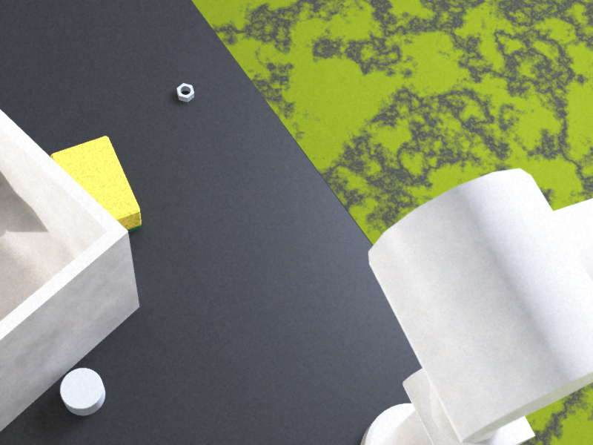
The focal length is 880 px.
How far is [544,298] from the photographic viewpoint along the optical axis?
0.272 metres

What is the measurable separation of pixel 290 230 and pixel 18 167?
26.6 centimetres

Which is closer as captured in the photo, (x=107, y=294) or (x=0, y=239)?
(x=107, y=294)

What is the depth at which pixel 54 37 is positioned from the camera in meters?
0.931

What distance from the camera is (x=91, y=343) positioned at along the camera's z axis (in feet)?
2.567

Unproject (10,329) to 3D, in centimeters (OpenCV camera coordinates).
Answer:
(-20.2, 7.6, 62.2)

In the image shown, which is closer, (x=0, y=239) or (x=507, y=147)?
(x=0, y=239)

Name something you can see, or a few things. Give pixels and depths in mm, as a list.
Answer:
- cylinder (82, 391): 753 mm
- nut (187, 88): 917 mm

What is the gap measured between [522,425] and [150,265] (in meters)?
0.393

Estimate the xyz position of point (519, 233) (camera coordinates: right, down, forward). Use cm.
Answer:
(7.1, 0.3, 28.1)

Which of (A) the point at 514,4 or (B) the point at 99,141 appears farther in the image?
(A) the point at 514,4

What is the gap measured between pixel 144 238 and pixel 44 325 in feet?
0.648

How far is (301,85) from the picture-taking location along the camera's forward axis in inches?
67.90

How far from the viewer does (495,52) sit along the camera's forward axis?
181.1cm

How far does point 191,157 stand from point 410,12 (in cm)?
106.9

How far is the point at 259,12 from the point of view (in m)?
1.788

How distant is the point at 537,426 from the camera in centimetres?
148.9

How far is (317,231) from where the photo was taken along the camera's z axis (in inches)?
34.23
